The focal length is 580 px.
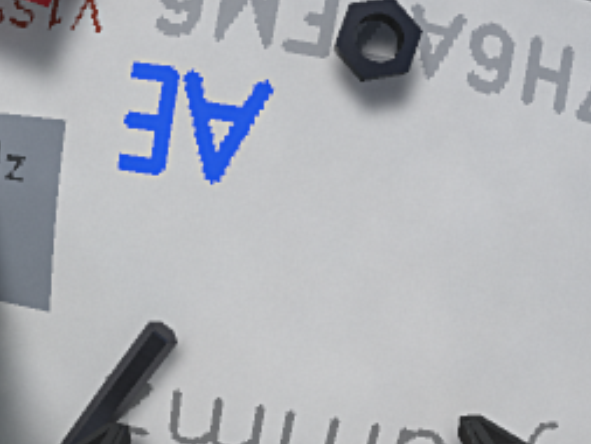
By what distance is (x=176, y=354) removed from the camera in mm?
134

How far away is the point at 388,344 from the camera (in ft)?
0.435

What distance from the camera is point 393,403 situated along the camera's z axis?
0.135 meters

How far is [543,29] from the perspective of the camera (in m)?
0.120

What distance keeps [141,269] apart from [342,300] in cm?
4.7

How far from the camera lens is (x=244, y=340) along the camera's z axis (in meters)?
0.133

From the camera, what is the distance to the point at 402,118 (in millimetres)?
124

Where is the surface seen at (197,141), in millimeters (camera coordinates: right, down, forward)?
(-22, -18, 126)

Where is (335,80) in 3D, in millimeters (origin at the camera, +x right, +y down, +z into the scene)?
(9, -31, 123)

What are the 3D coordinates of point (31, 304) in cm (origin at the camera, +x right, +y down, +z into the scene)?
(-6.6, 2.0, 13.3)

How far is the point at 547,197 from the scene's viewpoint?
0.126m

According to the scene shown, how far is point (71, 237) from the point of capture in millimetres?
130

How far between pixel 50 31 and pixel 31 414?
0.099 meters

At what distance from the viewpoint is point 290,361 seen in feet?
0.439
